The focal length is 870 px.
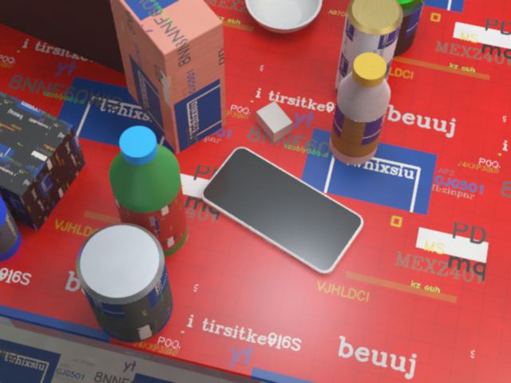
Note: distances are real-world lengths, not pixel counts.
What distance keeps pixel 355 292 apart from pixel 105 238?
0.250m

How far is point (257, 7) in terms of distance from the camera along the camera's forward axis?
0.985 m

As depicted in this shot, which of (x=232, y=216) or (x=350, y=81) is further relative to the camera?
(x=232, y=216)

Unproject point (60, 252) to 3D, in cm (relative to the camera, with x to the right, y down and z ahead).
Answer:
(-19.1, 6.0, 85.2)

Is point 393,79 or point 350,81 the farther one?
point 393,79

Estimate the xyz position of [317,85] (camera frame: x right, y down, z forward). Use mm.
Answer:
(67, -115, 948)

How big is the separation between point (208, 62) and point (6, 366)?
2.743ft

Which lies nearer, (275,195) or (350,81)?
(350,81)

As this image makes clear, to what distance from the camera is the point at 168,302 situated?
2.585ft

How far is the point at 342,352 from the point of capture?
2.651 feet

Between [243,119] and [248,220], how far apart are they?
0.124 metres

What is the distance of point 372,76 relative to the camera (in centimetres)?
78.5

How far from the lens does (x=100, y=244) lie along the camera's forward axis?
736 mm

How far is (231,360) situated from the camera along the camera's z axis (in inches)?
31.63

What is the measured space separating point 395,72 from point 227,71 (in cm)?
18.4

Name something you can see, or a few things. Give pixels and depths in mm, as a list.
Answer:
- can [125,282]: 721 mm
- block [274,121]: 905 mm

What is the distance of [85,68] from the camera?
3.134 ft

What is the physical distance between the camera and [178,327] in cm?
81.8
